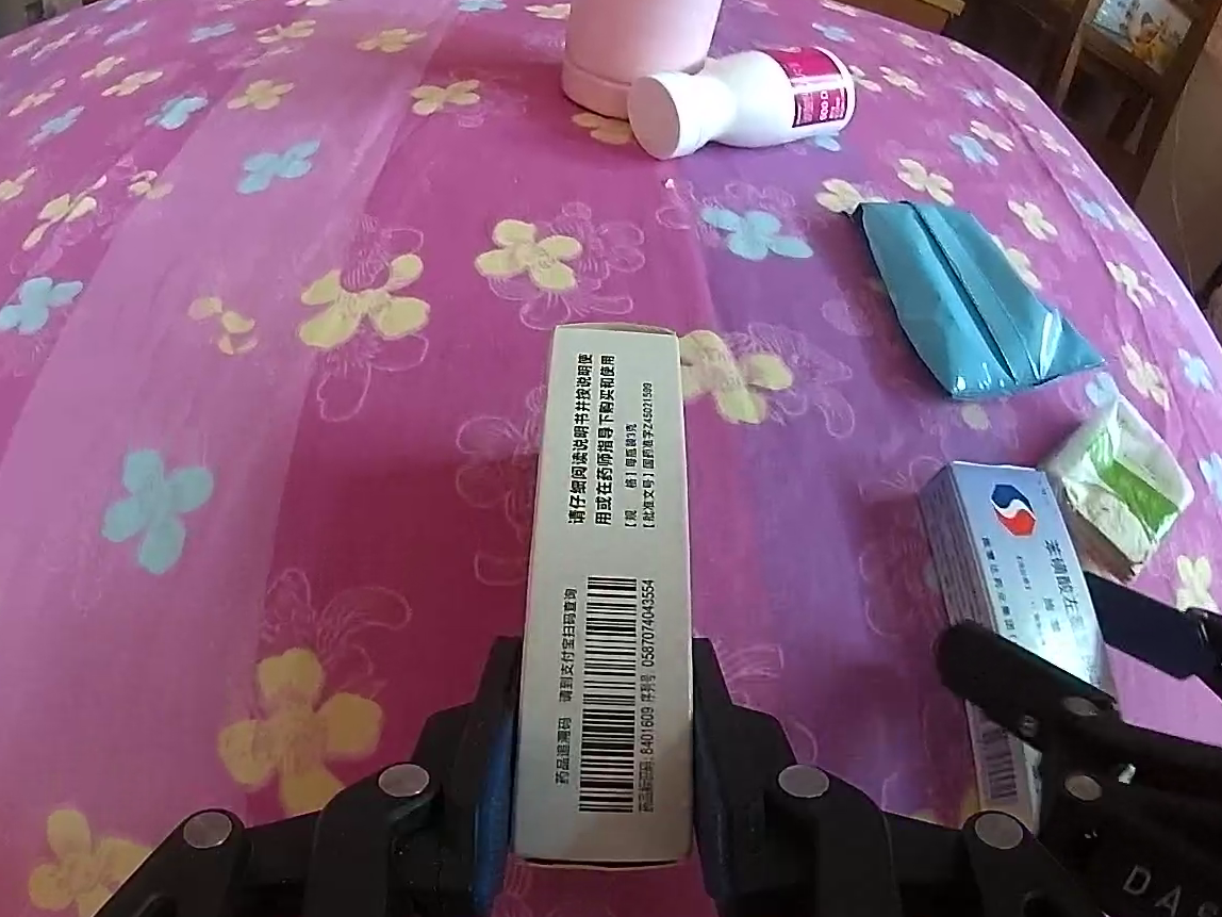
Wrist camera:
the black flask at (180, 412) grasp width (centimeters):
not found
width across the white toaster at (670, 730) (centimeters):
no white toaster in this image
